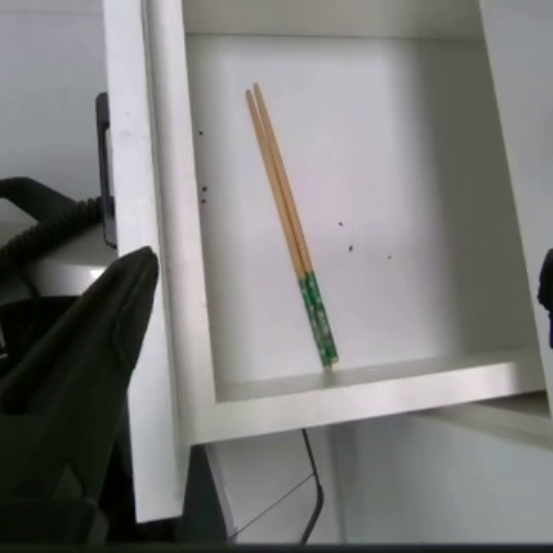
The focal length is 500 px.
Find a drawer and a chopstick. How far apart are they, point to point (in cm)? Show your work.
Drawer: pixel (369, 68), depth ≈ 42.4 cm
Chopstick: pixel (255, 105), depth ≈ 40.6 cm
Gap across the image ≈ 10.3 cm
Depth gap = 42.4 - 40.6 = 1.8 cm
Total distance = √(gap across the image² + depth gap²) = √(10.3² + 1.8²) = 10.5 cm
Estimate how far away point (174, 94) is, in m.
0.262
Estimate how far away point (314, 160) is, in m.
0.406
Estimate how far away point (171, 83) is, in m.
0.261
